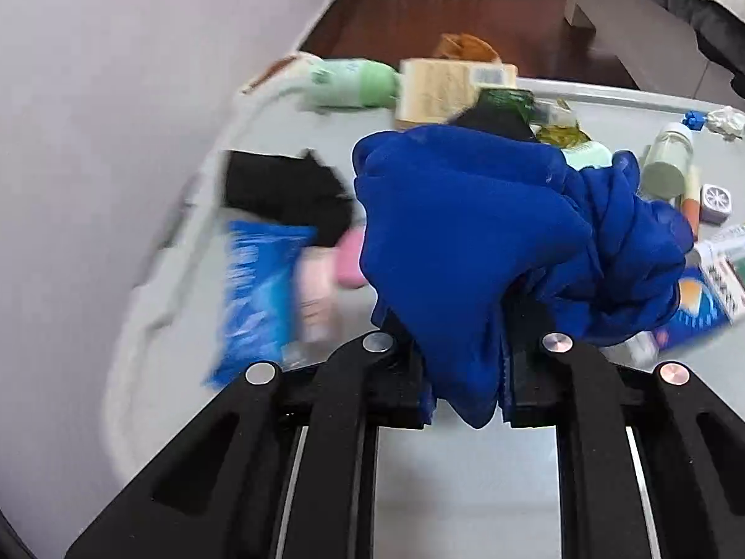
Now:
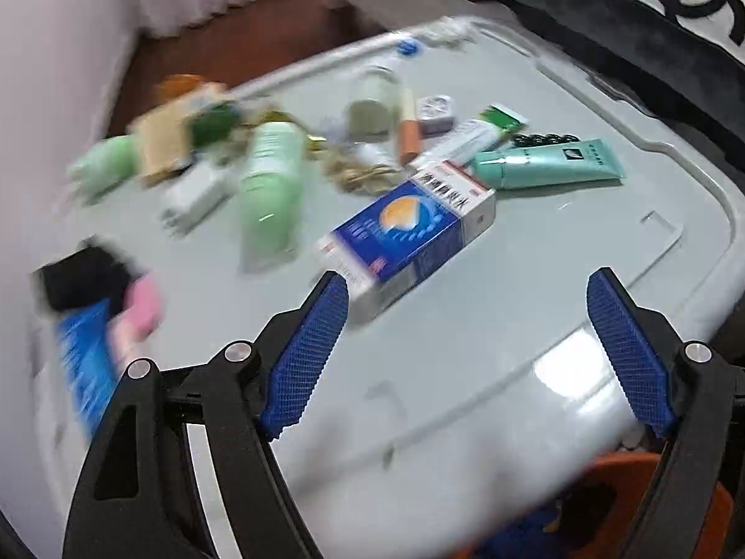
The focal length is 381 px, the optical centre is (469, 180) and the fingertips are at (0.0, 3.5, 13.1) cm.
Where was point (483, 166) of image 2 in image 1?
out of view
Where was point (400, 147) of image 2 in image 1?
[686, 225]
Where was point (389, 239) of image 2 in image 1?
[677, 318]
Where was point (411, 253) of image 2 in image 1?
[687, 337]
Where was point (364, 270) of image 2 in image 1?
[650, 338]
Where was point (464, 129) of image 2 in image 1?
[736, 232]
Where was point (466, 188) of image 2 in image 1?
[738, 294]
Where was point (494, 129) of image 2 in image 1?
out of view
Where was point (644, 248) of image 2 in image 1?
out of view
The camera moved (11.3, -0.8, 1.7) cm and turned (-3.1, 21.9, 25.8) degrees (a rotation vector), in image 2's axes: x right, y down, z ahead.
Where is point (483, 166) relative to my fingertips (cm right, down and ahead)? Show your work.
Same point in image 1: out of view, so can't triangulate
Depth ≈ 26.9 cm
Right of the camera = (x - centre x) * depth / focal length = (483 - 469) * 26.9 / 381 = 1.0 cm
Down from the camera = (y - centre y) * depth / focal length = (166 - 180) * 26.9 / 381 = -1.0 cm
Offset = (right, down, depth) - fingertips = (1.0, -1.0, 26.9) - (0.0, 3.5, 13.1) = (1.0, -4.5, 13.8) cm
Between the fingers? no
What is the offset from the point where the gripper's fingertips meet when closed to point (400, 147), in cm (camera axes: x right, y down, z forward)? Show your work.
Same point in image 1: (686, 225)
Lens distortion: too large to triangulate
Depth ≈ 30.6 cm
Right of the camera = (x - centre x) * depth / focal length = (400 - 469) * 30.6 / 381 = -5.5 cm
Down from the camera = (y - centre y) * depth / focal length = (147 - 180) * 30.6 / 381 = -2.7 cm
Offset = (right, down, depth) - fingertips = (-5.5, -2.7, 30.6) - (0.0, 3.5, 13.1) = (-5.5, -6.2, 17.5) cm
Between the fingers? no
